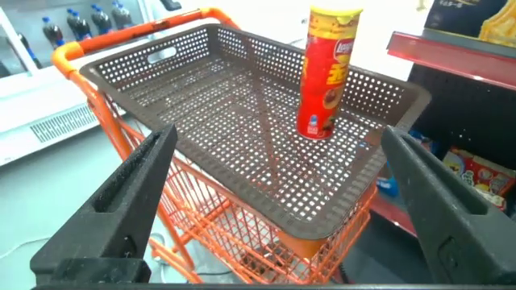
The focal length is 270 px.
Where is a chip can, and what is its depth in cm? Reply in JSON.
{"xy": [327, 72], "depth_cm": 35.4}
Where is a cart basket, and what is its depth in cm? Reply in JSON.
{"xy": [201, 48], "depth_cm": 64.7}
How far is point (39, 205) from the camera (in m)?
1.23
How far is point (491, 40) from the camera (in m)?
0.42
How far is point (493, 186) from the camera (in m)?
0.66
